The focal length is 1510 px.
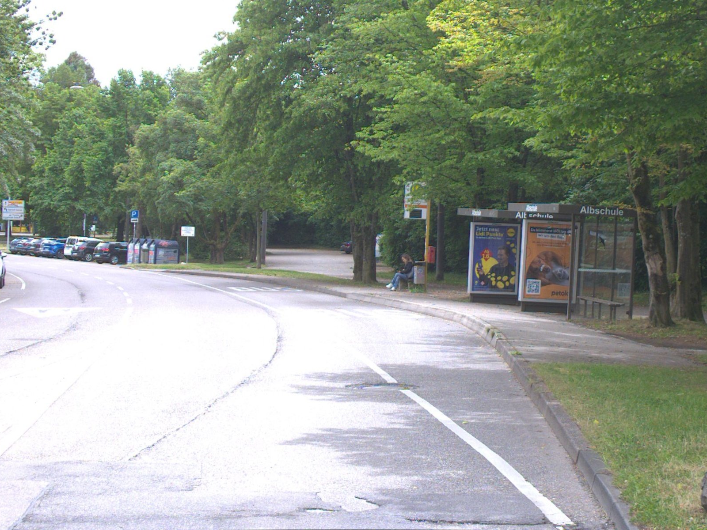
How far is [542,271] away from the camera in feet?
114

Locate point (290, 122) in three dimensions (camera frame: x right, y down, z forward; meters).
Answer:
(-2.32, -5.28, 56.29)

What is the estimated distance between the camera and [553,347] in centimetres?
2166

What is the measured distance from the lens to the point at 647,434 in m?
11.7

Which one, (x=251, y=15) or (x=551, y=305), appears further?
(x=251, y=15)

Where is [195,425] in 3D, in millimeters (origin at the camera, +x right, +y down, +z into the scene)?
(-1345, 1350, 12855)

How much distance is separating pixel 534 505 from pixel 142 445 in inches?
139

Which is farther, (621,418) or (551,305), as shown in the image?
(551,305)

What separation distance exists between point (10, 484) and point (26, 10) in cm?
3905

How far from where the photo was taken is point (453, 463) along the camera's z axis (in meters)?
10.6

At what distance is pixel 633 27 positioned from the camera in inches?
733

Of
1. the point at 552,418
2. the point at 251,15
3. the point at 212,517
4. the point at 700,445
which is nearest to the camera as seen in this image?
the point at 212,517

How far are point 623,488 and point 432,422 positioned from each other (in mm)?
4383

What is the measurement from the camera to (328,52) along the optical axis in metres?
52.6

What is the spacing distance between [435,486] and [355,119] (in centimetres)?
4393

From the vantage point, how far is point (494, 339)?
25035 millimetres

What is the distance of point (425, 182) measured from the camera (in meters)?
47.5

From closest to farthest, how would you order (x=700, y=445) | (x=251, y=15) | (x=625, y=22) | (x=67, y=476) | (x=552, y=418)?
(x=67, y=476) < (x=700, y=445) < (x=552, y=418) < (x=625, y=22) < (x=251, y=15)

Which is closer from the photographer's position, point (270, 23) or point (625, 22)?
point (625, 22)

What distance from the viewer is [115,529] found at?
8.06 m

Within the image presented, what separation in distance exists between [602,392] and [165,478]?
6417 mm

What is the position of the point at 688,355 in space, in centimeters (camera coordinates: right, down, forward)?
(505, 136, 2287)

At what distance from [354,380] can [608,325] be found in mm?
12538
